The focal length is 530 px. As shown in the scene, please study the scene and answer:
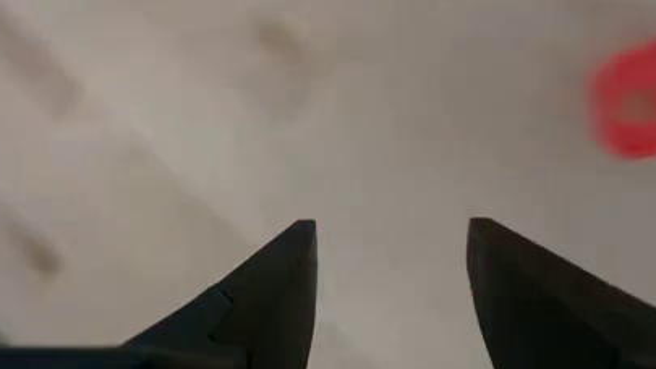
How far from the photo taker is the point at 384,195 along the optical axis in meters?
0.18

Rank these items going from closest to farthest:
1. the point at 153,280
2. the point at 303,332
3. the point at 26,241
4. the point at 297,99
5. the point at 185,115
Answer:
the point at 303,332 < the point at 297,99 < the point at 185,115 < the point at 153,280 < the point at 26,241

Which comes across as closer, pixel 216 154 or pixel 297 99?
pixel 297 99

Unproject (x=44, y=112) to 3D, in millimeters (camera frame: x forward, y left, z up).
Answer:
(227, 123, 31)

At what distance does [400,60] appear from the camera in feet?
0.52

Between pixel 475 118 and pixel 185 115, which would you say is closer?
pixel 475 118

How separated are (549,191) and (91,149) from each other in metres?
0.18

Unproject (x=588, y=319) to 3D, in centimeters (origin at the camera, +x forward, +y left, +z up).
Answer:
(6.4, -3.2, -1.6)

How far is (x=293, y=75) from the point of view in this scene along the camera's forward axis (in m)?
0.17

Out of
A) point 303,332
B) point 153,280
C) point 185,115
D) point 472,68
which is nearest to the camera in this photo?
point 303,332

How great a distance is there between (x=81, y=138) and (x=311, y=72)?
114 millimetres

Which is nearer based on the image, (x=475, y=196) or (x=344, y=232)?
(x=475, y=196)

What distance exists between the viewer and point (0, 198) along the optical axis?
261mm

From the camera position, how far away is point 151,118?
20.6 centimetres

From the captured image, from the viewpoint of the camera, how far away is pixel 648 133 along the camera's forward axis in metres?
0.14

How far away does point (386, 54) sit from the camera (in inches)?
6.32

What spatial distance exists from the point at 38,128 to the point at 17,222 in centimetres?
6.0

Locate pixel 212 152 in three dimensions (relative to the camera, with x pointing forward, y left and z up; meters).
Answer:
(0.201, 0.044, 0.012)

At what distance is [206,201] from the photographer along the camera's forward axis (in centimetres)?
21.1

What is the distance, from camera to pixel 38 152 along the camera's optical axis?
0.24 m

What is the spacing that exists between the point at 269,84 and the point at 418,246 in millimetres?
76

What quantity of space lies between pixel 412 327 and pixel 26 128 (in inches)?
7.36

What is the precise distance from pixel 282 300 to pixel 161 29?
146 millimetres
